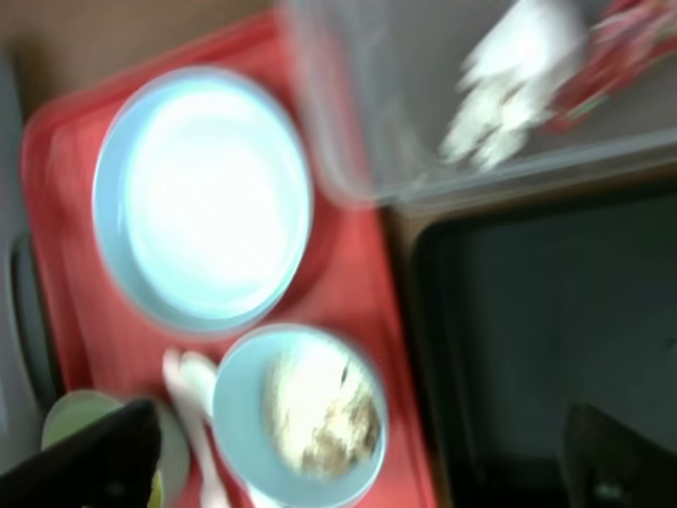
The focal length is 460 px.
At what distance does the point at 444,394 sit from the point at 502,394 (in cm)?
3.8

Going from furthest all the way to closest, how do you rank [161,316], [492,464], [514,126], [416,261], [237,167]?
[161,316] → [237,167] → [492,464] → [416,261] → [514,126]

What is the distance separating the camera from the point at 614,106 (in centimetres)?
24.5

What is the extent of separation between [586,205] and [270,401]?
0.242 meters

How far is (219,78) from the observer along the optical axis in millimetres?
307

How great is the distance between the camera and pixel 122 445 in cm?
8.1

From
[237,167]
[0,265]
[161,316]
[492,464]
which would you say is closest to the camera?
[492,464]

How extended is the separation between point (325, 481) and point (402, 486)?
0.053 m

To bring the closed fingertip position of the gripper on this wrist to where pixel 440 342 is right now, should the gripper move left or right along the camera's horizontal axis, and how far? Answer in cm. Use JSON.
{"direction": "right", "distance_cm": 5.9}

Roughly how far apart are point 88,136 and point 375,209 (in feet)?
0.831

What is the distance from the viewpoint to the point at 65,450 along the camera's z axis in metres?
0.070

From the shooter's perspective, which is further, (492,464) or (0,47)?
(0,47)

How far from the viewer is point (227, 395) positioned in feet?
1.016

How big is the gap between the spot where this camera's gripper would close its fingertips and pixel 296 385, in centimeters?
23.3

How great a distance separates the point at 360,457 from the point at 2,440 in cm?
28.7

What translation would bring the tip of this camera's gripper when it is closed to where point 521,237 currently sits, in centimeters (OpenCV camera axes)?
(10.5, -4.4, 17.3)

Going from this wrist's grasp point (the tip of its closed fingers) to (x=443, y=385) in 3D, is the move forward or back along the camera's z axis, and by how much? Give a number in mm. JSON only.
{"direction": "forward", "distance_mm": 181}

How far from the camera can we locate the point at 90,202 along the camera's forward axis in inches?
15.25

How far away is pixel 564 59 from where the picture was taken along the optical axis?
23.4 centimetres

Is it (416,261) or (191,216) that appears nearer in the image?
(416,261)

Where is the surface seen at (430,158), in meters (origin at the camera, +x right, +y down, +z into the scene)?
(0.057, -0.058, 0.278)

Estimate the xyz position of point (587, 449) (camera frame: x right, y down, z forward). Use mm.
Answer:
(45, 36, 81)

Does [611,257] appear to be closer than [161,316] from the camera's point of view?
Yes

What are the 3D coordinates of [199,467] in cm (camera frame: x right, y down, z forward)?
(-11.0, 17.1, 37.0)

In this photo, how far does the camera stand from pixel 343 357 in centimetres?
30.4

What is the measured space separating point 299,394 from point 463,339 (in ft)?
0.389

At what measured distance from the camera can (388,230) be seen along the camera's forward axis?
298mm
